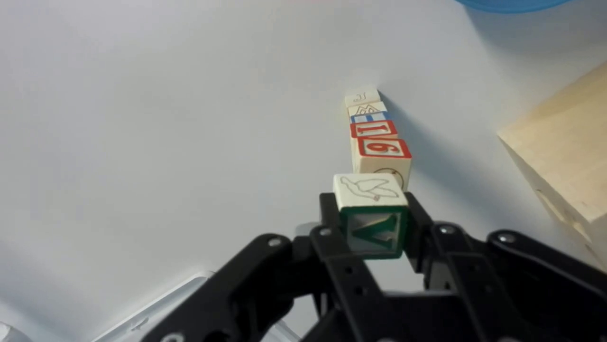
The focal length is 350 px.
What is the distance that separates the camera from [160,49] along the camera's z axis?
318 millimetres

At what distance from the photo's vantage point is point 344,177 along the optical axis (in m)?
0.172

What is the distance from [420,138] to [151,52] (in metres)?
0.270

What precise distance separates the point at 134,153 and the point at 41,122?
9.6 centimetres

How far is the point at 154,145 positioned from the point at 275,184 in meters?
0.134

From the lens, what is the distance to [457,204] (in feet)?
1.278

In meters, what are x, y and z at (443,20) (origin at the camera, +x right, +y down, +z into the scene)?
(0.116, -0.129, 0.295)

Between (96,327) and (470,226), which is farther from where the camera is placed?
(96,327)

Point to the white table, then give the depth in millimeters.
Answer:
(190,143), 365 millimeters

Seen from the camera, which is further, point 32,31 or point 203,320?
point 32,31

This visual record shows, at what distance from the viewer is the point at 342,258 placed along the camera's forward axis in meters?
0.103

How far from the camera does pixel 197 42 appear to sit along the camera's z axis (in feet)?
1.026

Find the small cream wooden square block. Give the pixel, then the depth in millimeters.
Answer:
(371, 225), 154 millimeters

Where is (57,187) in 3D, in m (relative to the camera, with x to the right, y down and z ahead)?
(-0.288, 0.016, 0.404)

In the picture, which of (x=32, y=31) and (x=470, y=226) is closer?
(x=32, y=31)

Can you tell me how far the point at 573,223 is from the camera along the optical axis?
281 millimetres

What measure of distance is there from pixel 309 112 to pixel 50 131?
0.275 m

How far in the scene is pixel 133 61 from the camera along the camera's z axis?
12.78 inches

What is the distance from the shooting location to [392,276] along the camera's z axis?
45.3 cm
